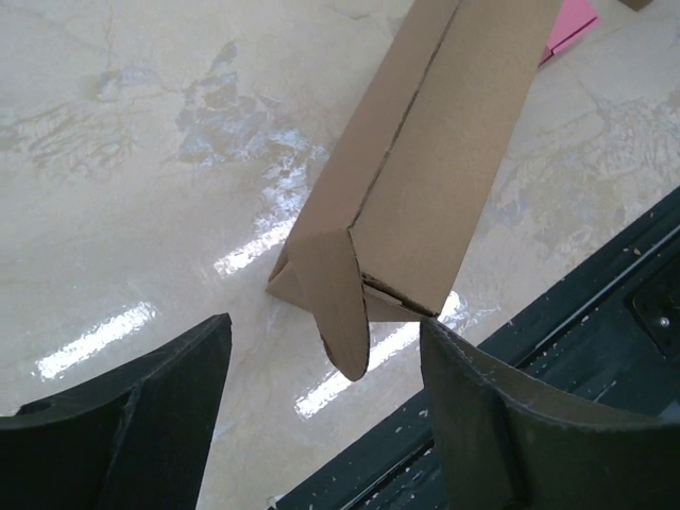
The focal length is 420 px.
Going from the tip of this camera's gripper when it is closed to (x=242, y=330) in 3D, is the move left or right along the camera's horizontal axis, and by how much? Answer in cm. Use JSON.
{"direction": "left", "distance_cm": 7.2}

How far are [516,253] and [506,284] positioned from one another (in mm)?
32

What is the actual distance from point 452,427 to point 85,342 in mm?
287

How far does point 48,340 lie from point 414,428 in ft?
0.927

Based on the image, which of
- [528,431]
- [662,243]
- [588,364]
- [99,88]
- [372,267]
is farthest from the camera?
[662,243]

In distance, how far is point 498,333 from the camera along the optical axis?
366mm

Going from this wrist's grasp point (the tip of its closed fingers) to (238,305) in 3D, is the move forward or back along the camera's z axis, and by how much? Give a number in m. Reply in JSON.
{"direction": "forward", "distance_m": 0.173}

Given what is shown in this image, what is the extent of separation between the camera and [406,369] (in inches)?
13.50

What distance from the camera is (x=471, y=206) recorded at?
0.173 m

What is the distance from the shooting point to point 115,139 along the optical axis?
321 mm

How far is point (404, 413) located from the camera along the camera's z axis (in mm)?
337

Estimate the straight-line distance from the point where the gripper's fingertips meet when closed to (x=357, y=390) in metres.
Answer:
0.201

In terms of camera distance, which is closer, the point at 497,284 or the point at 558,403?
the point at 558,403

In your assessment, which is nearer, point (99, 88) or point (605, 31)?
point (99, 88)

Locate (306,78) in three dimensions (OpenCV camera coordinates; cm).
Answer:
(-3.6, -15.9, 36.5)

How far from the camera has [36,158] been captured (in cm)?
30.6

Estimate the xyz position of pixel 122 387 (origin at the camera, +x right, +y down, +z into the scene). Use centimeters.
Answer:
(-4.6, 2.7, 8.5)

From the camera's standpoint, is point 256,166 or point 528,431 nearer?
point 528,431

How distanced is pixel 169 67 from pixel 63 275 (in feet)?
0.608

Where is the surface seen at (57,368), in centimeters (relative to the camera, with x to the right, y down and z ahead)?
(-20.3, 7.7, 28.8)

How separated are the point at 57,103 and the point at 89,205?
0.279 ft

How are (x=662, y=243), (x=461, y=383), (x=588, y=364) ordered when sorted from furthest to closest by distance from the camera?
(x=662, y=243), (x=588, y=364), (x=461, y=383)

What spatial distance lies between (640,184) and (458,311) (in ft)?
0.830

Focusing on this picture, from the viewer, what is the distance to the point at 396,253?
15.9 centimetres

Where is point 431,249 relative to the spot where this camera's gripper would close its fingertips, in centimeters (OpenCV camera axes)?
(4.2, -2.8, 1.6)

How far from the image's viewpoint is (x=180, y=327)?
12.21 inches

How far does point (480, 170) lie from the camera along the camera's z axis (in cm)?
17.6
